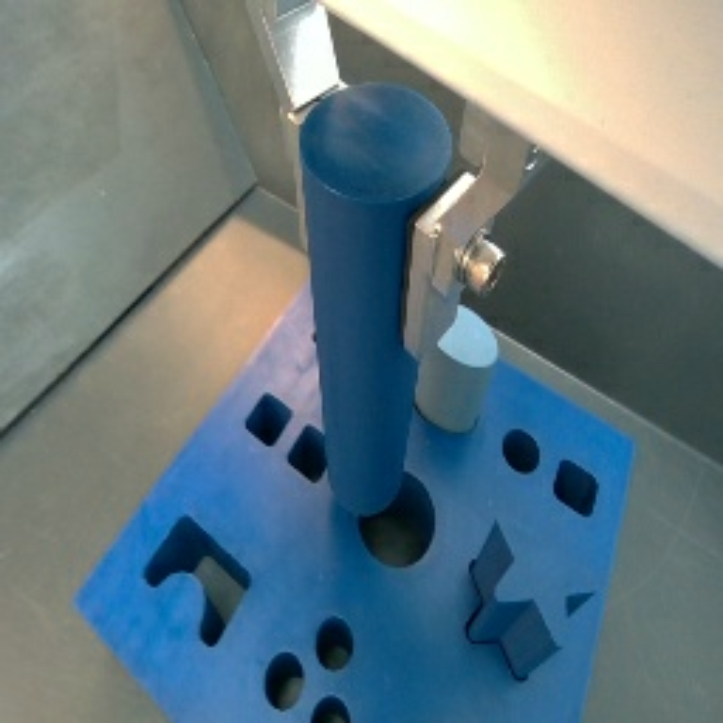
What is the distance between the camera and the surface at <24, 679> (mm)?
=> Approximately 249 mm.
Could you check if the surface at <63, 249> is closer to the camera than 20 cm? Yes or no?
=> No.
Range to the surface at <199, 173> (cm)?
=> Estimated at 42.2 cm.
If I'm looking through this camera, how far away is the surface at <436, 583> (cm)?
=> Somewhere near 22.8 cm.
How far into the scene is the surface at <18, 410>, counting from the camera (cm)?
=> Depth: 32.3 cm.
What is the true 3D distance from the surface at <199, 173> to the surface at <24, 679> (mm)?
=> Just about 324 mm.
